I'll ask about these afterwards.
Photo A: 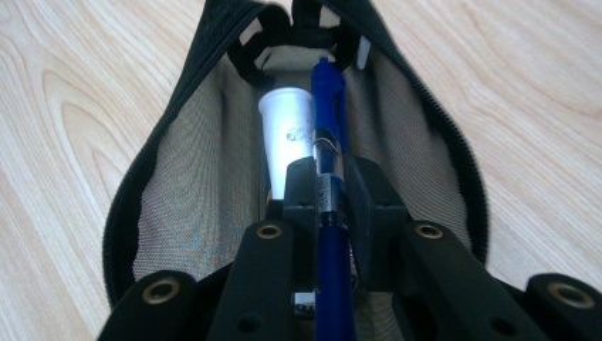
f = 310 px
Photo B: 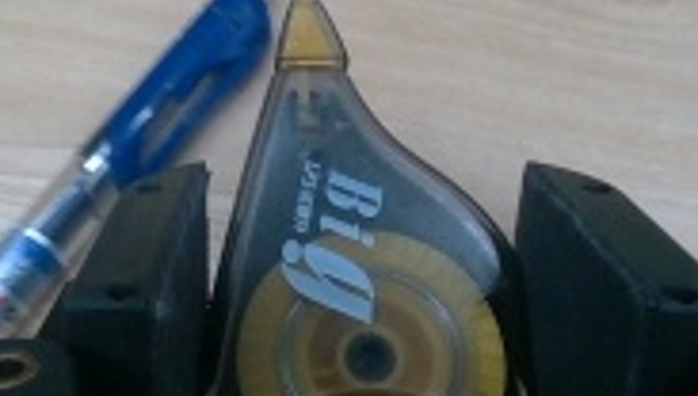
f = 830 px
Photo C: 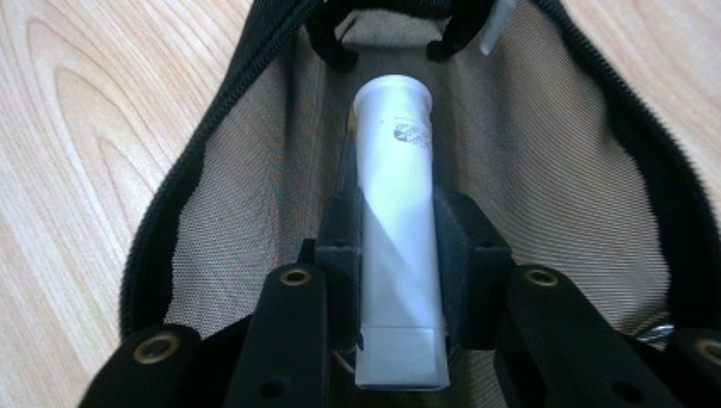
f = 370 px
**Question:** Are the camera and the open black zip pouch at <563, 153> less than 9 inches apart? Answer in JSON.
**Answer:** {"value": true}

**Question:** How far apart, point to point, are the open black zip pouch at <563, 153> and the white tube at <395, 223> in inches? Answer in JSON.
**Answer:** {"value_in": 3.7}

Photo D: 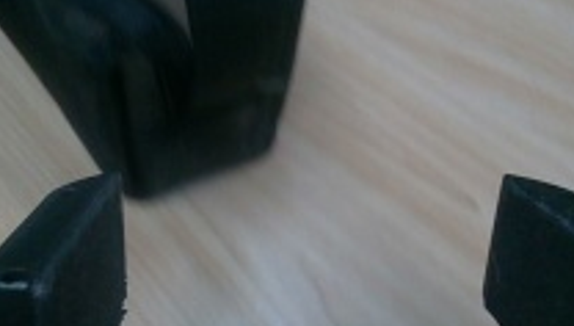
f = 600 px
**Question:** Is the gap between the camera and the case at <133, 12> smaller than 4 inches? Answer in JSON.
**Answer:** {"value": false}

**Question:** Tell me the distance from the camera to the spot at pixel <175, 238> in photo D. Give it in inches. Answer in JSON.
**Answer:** {"value_in": 7.2}

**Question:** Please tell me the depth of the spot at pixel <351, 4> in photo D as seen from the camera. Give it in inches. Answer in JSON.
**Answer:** {"value_in": 10.7}

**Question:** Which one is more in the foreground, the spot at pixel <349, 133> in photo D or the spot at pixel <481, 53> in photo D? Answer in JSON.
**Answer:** {"value": "spot at pixel <349, 133> in photo D"}

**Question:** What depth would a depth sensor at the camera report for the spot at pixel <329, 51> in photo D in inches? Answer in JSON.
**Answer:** {"value_in": 9.8}

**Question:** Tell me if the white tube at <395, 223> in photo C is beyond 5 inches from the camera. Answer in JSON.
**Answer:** {"value": false}

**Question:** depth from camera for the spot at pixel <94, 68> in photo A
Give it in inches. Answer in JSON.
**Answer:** {"value_in": 7.5}

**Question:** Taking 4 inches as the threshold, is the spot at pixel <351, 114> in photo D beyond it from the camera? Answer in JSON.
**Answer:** {"value": true}

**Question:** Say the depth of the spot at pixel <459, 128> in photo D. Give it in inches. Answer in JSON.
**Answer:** {"value_in": 8.9}

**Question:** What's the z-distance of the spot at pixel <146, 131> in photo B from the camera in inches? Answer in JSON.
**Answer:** {"value_in": 5.9}

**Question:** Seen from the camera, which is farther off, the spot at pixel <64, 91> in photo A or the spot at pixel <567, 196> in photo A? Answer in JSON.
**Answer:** {"value": "spot at pixel <64, 91> in photo A"}

